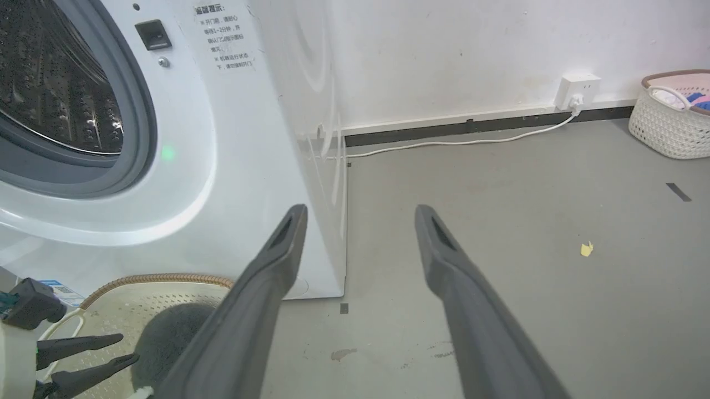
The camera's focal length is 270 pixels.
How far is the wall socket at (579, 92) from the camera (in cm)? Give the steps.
Physical size ≈ 10.4 cm
Opposite edges: (559, 86), (593, 97)
Size in pixels = √((593 − 559)² + (97 − 86)²) = 36 px
Depth = focal length × physical size ÷ size in pixels = 270 × 10.4 ÷ 36 = 78.0 cm
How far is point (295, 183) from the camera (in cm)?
30.7
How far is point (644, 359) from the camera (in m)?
0.395
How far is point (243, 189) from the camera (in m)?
0.314
